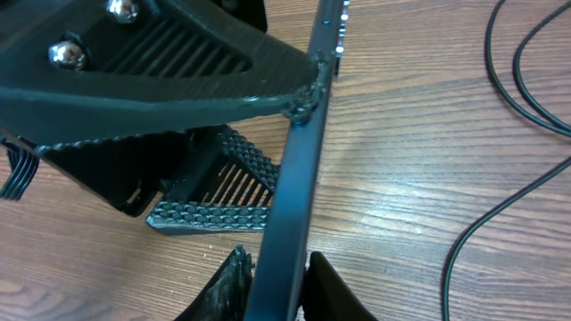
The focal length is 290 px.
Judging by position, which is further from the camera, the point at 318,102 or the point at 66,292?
the point at 66,292

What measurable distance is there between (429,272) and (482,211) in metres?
0.071

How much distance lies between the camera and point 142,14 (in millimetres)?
76

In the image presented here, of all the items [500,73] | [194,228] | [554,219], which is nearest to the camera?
[194,228]

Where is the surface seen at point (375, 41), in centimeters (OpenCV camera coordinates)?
(10.6, -13.5, 33.0)

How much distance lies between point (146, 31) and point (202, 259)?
0.277 meters

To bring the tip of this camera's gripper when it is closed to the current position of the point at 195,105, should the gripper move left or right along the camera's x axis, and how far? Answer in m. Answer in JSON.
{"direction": "left", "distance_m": 0.019}

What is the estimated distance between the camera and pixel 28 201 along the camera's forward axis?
1.320ft

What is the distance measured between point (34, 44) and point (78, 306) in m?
0.379

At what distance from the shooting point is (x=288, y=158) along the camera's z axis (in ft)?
0.197

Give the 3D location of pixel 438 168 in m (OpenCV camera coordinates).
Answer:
(0.147, 0.009, 0.272)

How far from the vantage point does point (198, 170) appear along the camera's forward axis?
150mm

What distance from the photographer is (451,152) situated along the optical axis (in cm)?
27.3

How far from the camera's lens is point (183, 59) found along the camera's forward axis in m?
0.073

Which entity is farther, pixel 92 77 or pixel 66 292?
pixel 66 292

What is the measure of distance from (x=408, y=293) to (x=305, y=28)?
314 mm

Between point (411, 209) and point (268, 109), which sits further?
point (411, 209)

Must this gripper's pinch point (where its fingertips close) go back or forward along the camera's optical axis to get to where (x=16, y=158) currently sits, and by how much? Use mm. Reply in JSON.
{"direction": "forward", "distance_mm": 29}

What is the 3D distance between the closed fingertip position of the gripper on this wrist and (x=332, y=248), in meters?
0.195

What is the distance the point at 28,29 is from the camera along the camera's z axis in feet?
0.211

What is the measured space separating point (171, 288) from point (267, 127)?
204mm

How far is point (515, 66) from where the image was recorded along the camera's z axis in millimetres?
279

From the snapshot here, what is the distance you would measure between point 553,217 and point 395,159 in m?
0.132

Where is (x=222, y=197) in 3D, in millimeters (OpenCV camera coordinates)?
(-32, 20, 153)

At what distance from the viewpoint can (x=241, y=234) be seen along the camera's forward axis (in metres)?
0.305

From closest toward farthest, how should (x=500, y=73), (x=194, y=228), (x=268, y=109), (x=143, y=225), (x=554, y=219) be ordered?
(x=268, y=109)
(x=194, y=228)
(x=554, y=219)
(x=500, y=73)
(x=143, y=225)

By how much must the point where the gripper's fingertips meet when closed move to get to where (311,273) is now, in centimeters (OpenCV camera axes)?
(0.8, -0.3, -1.5)
